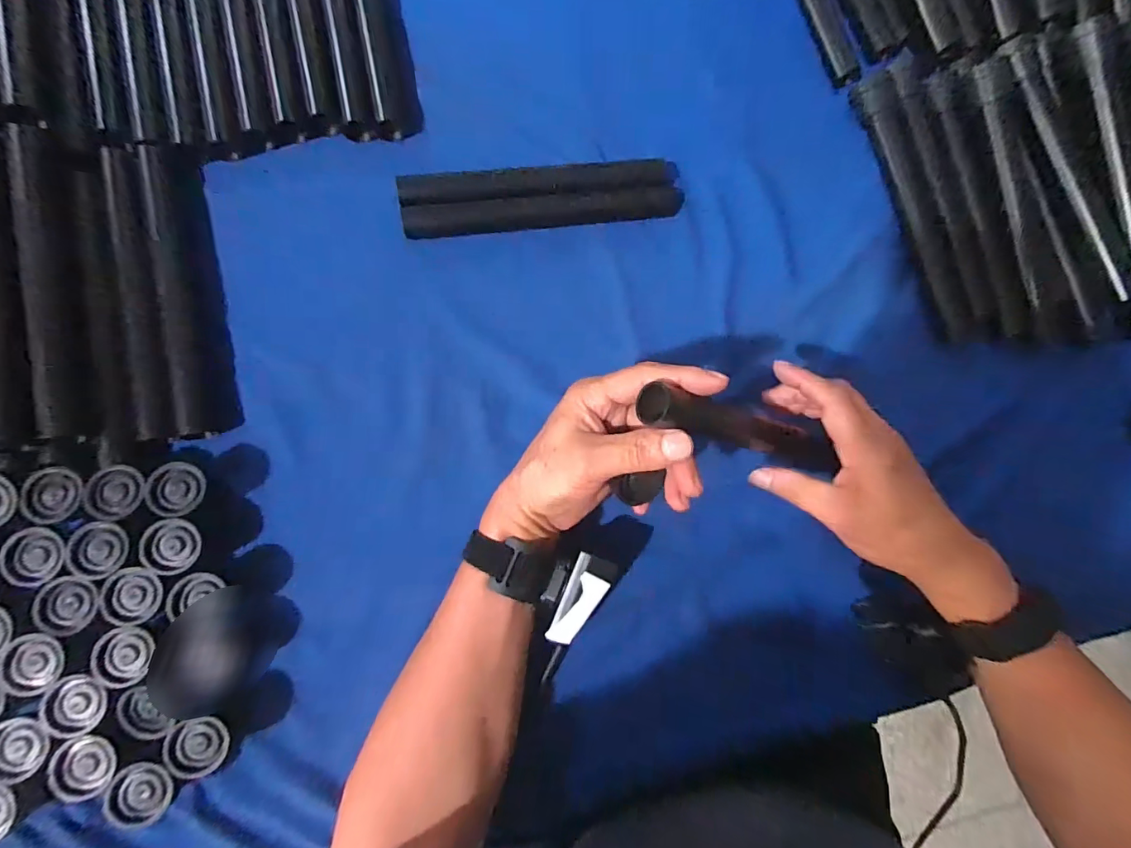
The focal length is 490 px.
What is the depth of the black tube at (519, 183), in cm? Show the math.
Opposite edges: (397, 191), (676, 169)
Actual span ≈ 23.1 cm
Apparent span = √((676 − 397)² + (191 − 169)²) = 280 px
Distance = focal length × actual span ÷ apparent span = 490 × 23.1 ÷ 280 = 40.4 cm
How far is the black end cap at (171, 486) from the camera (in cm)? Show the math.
Opposite edges: (145, 488), (206, 488)
Actual span ≈ 3.9 cm
Apparent span = 206 − 145 = 61 px
Distance = focal length × actual span ÷ apparent span = 490 × 3.9 ÷ 61 = 31.3 cm
